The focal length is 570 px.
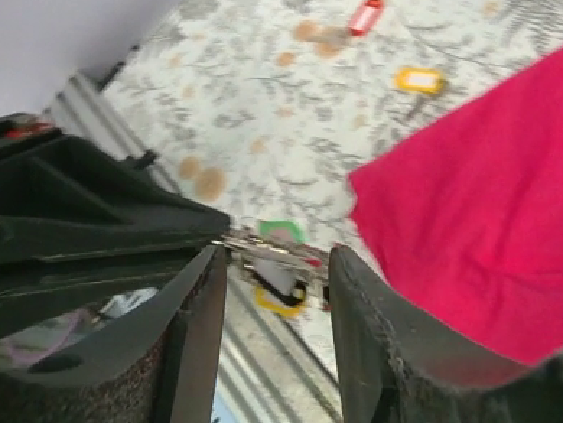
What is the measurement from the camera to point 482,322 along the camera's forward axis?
16.74 inches

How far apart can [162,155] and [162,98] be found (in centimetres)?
8.0

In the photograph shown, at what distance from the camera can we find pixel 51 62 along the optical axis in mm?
772

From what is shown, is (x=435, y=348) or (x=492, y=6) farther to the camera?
(x=492, y=6)

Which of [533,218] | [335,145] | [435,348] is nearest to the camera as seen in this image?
[435,348]

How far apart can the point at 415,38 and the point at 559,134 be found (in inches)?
7.04

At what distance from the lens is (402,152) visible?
0.497m

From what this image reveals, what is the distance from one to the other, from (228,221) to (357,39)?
17.03 inches

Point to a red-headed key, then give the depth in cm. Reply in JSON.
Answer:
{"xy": [364, 16], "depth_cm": 59.2}

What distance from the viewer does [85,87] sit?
77.6cm

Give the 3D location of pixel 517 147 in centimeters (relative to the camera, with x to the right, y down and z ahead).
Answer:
(19.3, -5.2, 45.8)

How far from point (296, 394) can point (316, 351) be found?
0.134 feet

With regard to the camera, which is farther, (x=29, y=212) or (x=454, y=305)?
(x=454, y=305)

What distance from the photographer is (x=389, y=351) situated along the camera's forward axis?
8.2cm

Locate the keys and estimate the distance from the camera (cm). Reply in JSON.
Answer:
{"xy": [420, 81], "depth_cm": 53.3}

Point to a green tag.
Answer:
(279,227)

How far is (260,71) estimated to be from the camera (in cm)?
63.5

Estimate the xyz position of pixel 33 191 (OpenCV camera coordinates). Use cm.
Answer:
(-9.2, -0.8, 20.8)

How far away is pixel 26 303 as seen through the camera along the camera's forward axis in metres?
0.185

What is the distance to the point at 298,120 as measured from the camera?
58.9 cm
